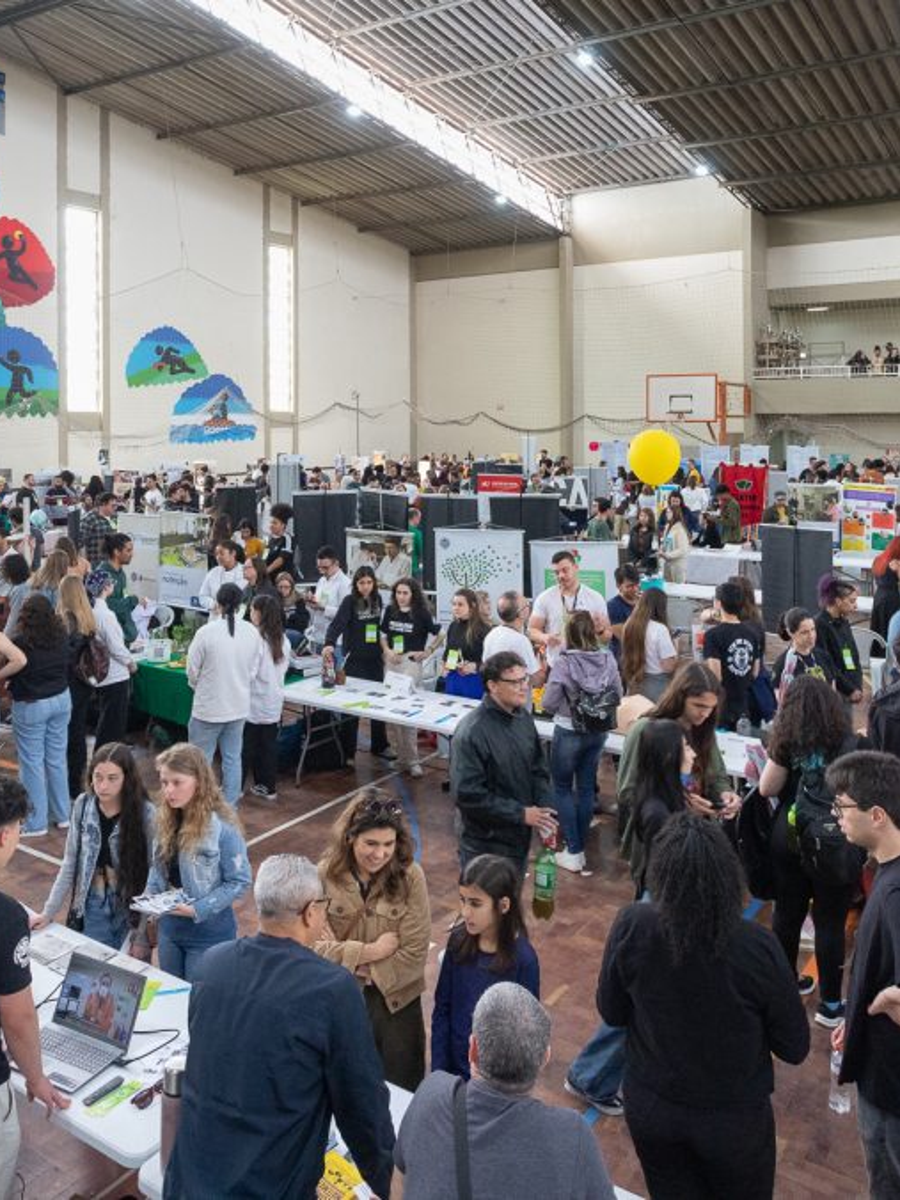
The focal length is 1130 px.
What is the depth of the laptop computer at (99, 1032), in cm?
307.2
